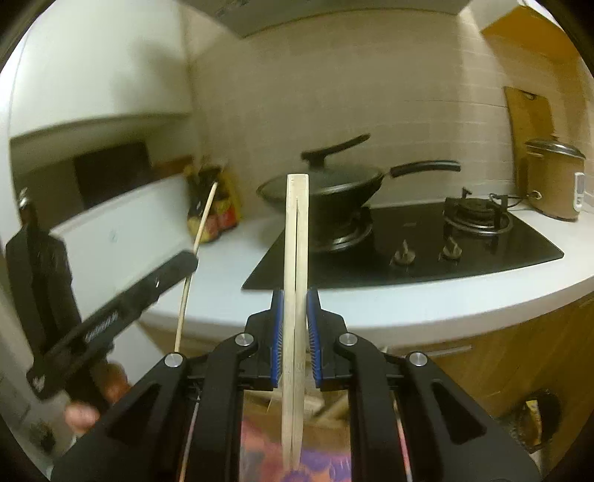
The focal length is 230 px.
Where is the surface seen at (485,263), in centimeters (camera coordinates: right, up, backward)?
(35.5, -4.0, -31.7)

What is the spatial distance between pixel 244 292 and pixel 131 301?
0.33 m

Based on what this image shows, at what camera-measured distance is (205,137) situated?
2.714ft

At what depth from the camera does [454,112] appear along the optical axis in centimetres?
56.9

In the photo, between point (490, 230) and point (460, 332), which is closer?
point (460, 332)

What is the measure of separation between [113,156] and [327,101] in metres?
0.90

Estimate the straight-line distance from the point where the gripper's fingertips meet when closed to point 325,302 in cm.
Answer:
23.9

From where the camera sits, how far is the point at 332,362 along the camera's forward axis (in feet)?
0.23

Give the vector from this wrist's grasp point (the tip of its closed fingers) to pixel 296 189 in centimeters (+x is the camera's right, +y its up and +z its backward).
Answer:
(-0.1, 6.7, -0.2)

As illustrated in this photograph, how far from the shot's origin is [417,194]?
0.74 m

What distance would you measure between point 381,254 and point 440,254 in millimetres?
123

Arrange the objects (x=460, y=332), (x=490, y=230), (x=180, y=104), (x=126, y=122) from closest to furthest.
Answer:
(x=460, y=332) < (x=490, y=230) < (x=126, y=122) < (x=180, y=104)

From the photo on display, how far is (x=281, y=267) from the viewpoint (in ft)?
1.58

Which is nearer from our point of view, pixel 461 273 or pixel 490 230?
pixel 461 273

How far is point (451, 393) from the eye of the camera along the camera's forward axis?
0.154 feet

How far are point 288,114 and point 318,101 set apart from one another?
120 mm

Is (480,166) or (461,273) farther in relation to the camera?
(480,166)

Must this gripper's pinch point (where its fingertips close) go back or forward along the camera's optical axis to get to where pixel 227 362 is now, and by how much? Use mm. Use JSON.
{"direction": "back", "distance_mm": 63}

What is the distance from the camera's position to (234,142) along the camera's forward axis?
817mm

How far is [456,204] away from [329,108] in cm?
51.7

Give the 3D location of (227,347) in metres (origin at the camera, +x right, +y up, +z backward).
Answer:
(-0.025, -0.038, -0.073)

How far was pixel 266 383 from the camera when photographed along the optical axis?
65 millimetres

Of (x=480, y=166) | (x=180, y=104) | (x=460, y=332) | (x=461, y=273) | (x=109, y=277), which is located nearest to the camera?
(x=460, y=332)

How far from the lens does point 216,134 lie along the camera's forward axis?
0.81m

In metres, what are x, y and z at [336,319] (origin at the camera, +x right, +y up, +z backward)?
(0.018, -0.034, -0.094)

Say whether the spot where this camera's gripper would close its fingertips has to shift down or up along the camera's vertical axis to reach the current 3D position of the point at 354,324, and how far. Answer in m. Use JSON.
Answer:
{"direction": "down", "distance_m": 0.079}

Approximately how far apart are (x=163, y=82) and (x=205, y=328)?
844 millimetres
